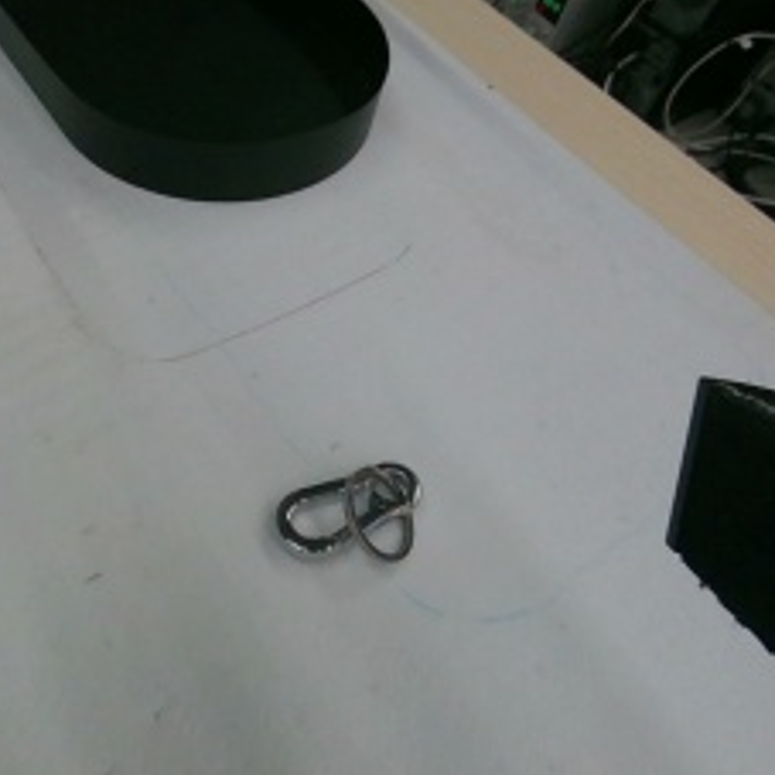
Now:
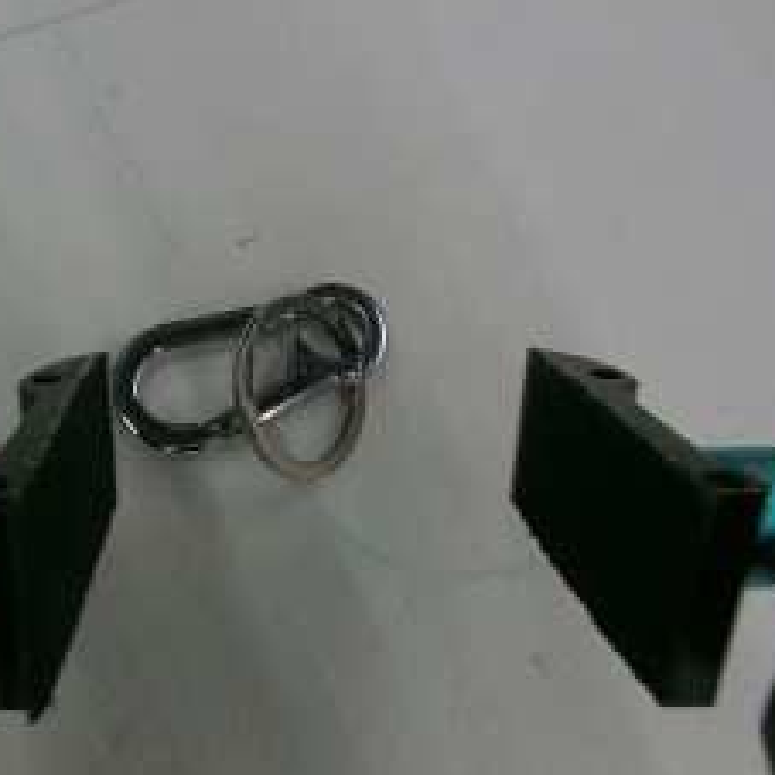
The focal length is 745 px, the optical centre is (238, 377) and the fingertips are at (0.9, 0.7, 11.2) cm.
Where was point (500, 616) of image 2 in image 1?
[512, 643]
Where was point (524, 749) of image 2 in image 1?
[541, 722]
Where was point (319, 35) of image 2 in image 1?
[362, 338]
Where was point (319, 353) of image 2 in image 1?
[385, 498]
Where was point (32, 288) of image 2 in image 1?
[225, 475]
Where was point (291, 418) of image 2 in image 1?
[377, 532]
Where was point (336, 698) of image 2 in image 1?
[422, 694]
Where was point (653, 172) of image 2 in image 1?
[559, 393]
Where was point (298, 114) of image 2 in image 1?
[355, 378]
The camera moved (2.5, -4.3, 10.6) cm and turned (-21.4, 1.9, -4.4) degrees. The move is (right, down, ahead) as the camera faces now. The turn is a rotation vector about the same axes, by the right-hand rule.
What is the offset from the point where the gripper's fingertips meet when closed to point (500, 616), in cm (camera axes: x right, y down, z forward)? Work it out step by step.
Match in image 1: (512, 643)
Lens distortion: small
Without the rotation = (512, 643) rotated by (21.4, -1.9, 4.4) degrees = (459, 371)
Parallax in y = 371 - 616 = -245 px
Pixels from centre = 371 - 377 = -6 px
Depth = (focal length * move down - pixels from centre * move ahead) / parallax = (745 * (-4.3) - (-6) * 10.6) / (-245) = (-3203.5 - (-63.6)) / (-245) = -3139.9 / (-245) = 12.8 cm
Right of the camera = (x - centre x) * depth / focal length = (500 - 238) * 12.8 / 745 = 4.5 cm
Down from the camera = (y - centre y) * depth / focal length = (616 - 377) * 12.8 / 745 = 4.1 cm
From the fingertips = (right, down, depth) - fingertips = (4.5, 4.1, 12.8) - (0.9, 0.7, 11.2) = (3.6, 3.4, 1.6) cm
Between the fingers? no
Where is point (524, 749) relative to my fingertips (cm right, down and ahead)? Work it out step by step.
Match in image 1: (541, 722)
Lens distortion: small
Without the rotation = (541, 722) rotated by (21.4, -1.9, 4.4) degrees = (471, 438)
Parallax in y = 438 - 749 = -311 px
Pixels from centre = 438 - 377 = 61 px
Depth = (focal length * move down - pixels from centre * move ahead) / parallax = (745 * (-4.3) - 61 * 10.6) / (-311) = (-3203.5 - 646.6) / (-311) = -3850.1 / (-311) = 12.4 cm
Right of the camera = (x - centre x) * depth / focal length = (524 - 238) * 12.4 / 745 = 4.8 cm
Down from the camera = (y - centre y) * depth / focal length = (749 - 377) * 12.4 / 745 = 6.2 cm
From the fingertips = (right, down, depth) - fingertips = (4.8, 6.2, 12.4) - (0.9, 0.7, 11.2) = (3.9, 5.5, 1.2) cm
Between the fingers? no
